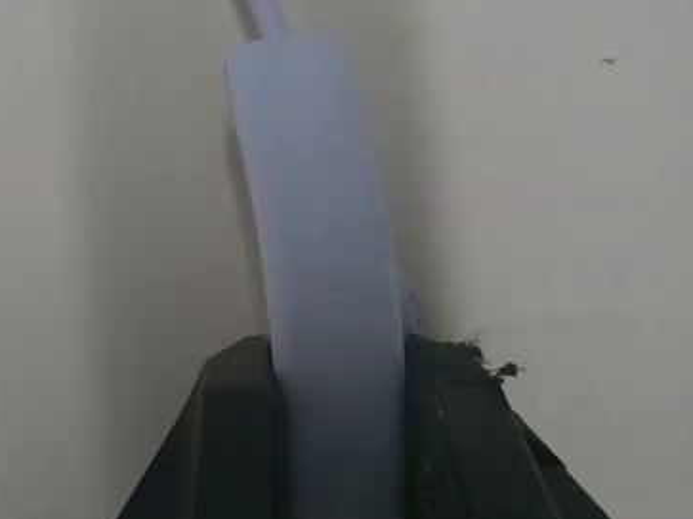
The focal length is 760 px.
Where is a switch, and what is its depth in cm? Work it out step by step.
Location: (319, 346)
Edges: (266, 295), (398, 277)
Size in pixels = sqrt((398 - 266)^2 + (295 - 277)^2) = 133 px
True size: about 1.5 cm
Depth = focal length * true size / size in pixels = 760 * 1.5 / 133 = 8.6 cm
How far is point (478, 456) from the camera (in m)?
0.07
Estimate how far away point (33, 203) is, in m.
0.11
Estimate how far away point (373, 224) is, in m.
0.08
